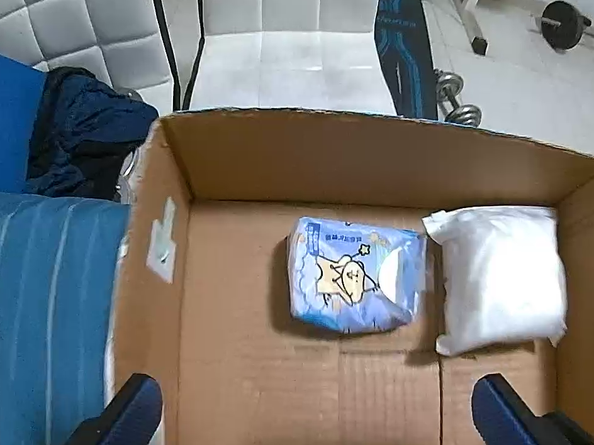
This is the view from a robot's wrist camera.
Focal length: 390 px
Prompt: Locate a blue printed pack with one point.
Response: (354, 277)

Prompt: What's the camera's distance to the open cardboard box at (160, 277)?
Response: 0.221 meters.

Prompt: Find the white bag and give the pixel.
Response: (500, 280)

